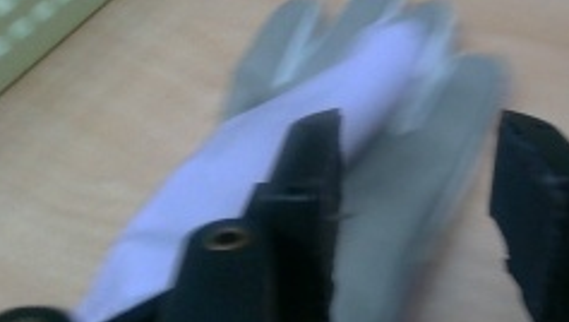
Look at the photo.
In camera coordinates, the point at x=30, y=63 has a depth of 29.7 centimeters.
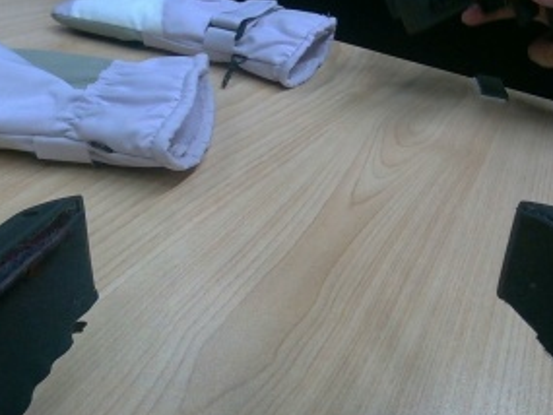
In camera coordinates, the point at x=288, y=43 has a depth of 30.8 centimeters.
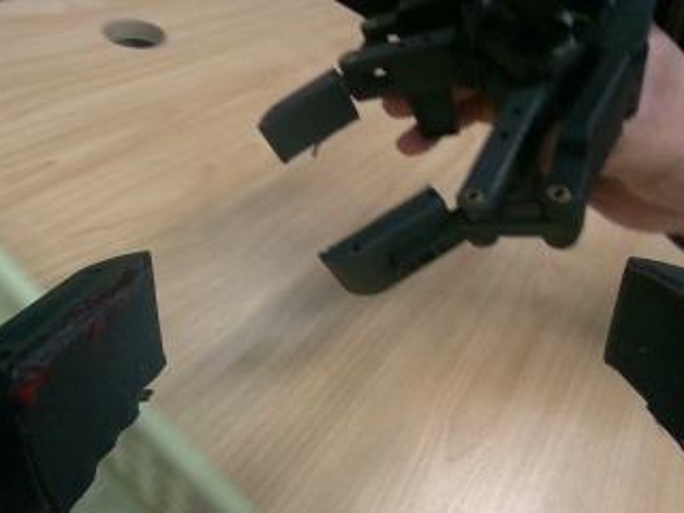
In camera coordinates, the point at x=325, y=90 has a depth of 19.5 centimeters.
